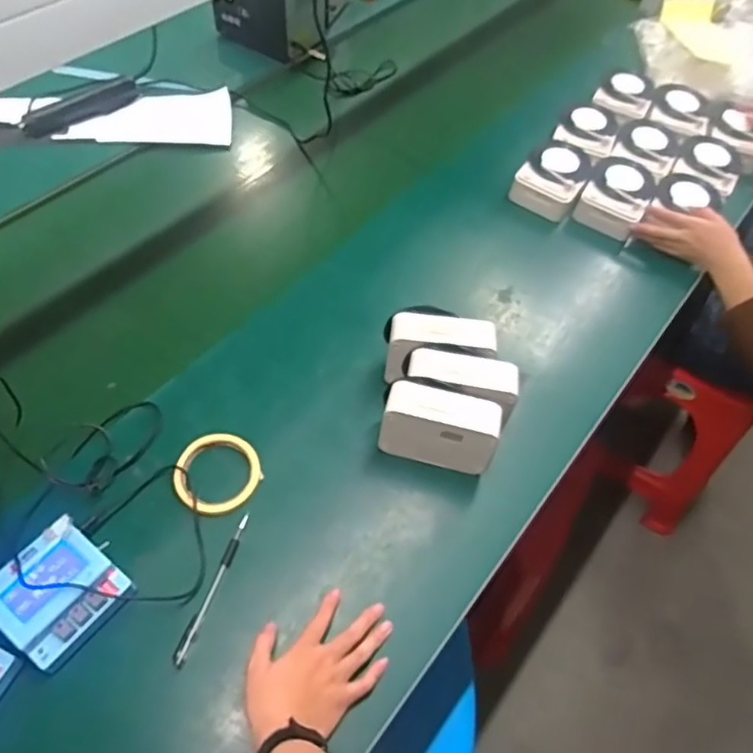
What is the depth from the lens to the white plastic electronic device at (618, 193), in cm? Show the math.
Edge pixels: (634, 161), (598, 232)
Actual size parallel to the image plane ≈ 12.7 cm
Size in pixels = sqrt((634 - 598)^2 + (232 - 161)^2) = 80 px
Focal length ≈ 610 px
Distance from the camera = focal length * actual size / size in pixels = 610 * 12.7 / 80 = 96.8 cm
